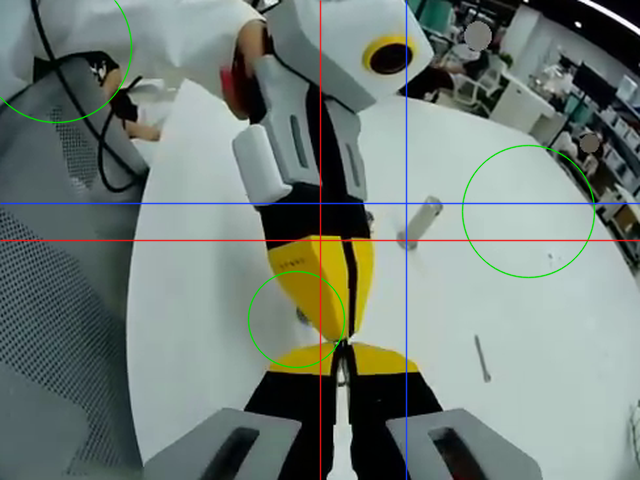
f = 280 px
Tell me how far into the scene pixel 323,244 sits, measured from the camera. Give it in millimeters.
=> 110
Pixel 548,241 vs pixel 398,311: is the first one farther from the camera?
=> Yes
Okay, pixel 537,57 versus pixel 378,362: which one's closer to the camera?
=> pixel 378,362
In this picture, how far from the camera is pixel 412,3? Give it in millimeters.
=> 1263
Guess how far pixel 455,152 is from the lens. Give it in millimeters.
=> 480
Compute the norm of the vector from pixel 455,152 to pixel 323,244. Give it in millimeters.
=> 482
